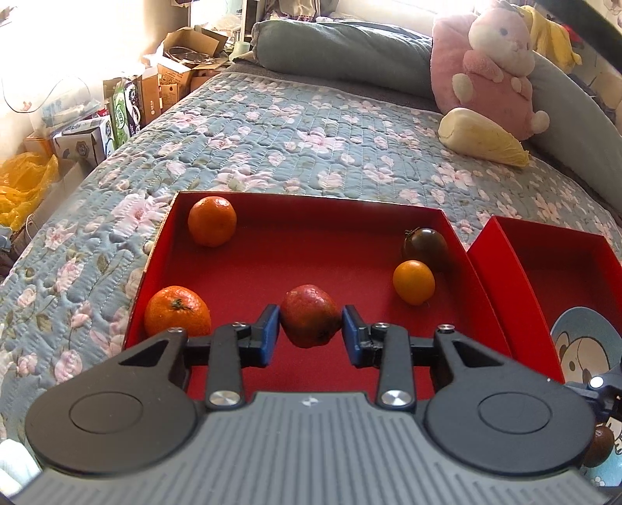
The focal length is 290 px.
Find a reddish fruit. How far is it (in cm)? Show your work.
Pixel: (310, 316)
Endpoints: (285, 296), (331, 339)
Span in pixels = sqrt((331 - 285)**2 + (339 - 296)**2) = 63 px
Real span ~ 3.1 cm
Depth = focal length * real span / span in pixels = 290 * 3.1 / 63 = 14.3 cm
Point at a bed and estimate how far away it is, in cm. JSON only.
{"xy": [272, 128], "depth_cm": 38.5}
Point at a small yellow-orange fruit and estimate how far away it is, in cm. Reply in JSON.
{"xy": [413, 282], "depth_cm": 20.1}
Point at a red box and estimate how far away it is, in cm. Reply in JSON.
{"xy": [303, 249], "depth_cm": 23.4}
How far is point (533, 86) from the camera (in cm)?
55.1
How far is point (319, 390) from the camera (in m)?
0.159
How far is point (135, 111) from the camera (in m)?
1.149
